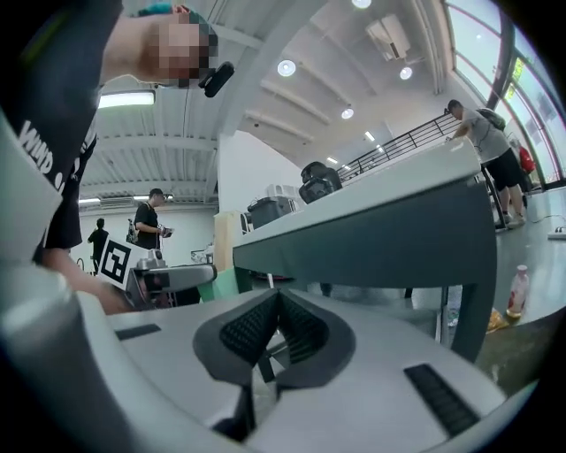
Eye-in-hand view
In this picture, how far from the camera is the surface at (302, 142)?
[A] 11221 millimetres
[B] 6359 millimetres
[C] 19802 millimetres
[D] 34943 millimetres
B
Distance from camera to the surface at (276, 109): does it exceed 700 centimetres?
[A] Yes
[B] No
B
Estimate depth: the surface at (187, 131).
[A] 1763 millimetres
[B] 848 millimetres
A
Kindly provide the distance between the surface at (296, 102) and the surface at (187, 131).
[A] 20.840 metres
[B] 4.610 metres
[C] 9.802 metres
B
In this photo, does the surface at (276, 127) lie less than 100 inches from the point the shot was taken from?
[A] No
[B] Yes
A
